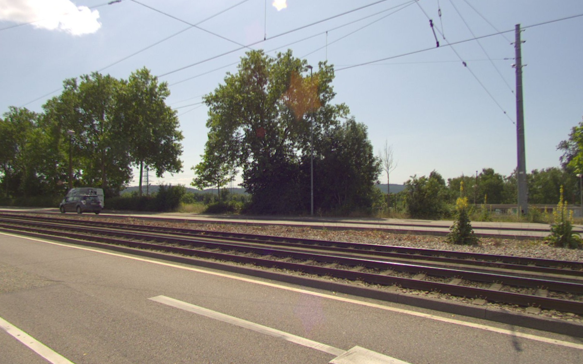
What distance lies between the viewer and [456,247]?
1243 centimetres

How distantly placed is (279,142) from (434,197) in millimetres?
16299

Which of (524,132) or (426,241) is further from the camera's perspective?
(524,132)

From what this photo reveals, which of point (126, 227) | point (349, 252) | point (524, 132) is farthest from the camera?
point (524, 132)

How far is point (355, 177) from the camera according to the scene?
3034cm

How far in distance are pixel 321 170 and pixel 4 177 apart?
71831 mm

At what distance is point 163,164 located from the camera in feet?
152

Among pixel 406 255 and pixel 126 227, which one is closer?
pixel 406 255

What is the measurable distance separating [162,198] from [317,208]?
18.6 metres

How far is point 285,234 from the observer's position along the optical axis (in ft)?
52.3

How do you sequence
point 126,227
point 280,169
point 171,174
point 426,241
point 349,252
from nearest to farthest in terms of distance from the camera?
1. point 349,252
2. point 426,241
3. point 126,227
4. point 280,169
5. point 171,174

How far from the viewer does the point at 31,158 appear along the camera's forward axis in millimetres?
56658

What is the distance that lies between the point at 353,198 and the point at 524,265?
21627 millimetres

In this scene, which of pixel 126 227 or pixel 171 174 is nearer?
pixel 126 227

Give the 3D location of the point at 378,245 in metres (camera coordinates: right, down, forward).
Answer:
(2.86, 2.06, 13.03)

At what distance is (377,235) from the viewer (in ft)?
47.8

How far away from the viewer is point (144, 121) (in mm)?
45684

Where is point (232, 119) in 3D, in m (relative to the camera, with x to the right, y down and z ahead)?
(-4.80, -4.91, 30.87)

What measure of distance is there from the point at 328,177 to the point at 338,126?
4151 mm

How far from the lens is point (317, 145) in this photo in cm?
3304

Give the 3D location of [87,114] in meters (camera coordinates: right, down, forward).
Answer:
(-24.86, -8.04, 45.44)

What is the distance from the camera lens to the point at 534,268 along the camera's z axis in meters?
9.56

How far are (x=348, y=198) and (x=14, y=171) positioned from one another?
70.2 metres
